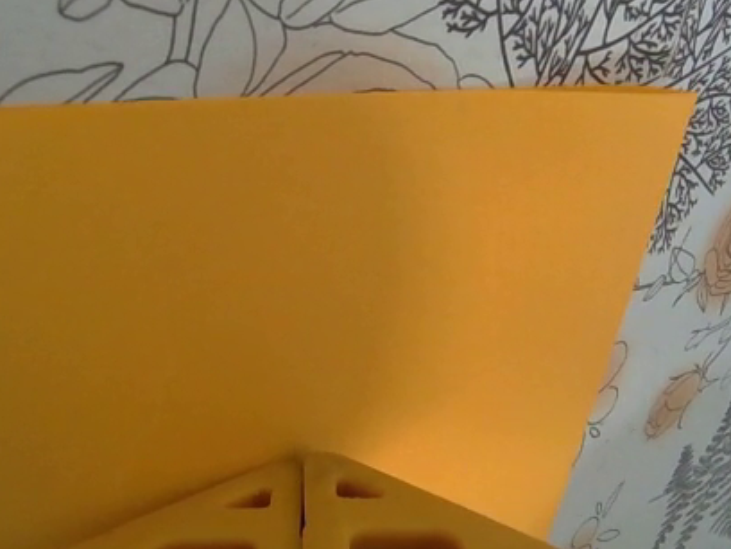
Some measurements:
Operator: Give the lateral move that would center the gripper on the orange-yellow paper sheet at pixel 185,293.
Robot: left by 12 mm
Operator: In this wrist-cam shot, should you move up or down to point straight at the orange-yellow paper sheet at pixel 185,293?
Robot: up
